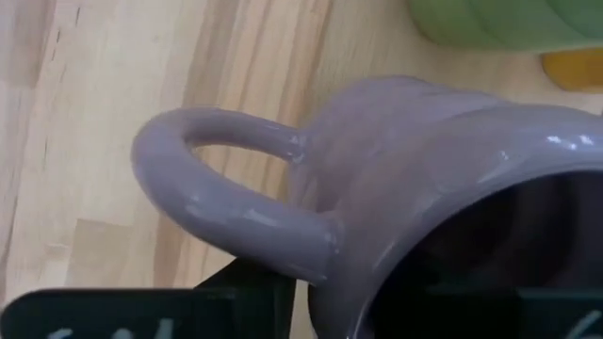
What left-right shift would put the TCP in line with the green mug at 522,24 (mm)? 68 millimetres to the right
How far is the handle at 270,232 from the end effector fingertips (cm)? about 4.3 centimetres
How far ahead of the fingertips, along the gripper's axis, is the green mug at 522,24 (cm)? about 2.2 centimetres
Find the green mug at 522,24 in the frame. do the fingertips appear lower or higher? lower
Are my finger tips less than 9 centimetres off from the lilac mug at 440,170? yes
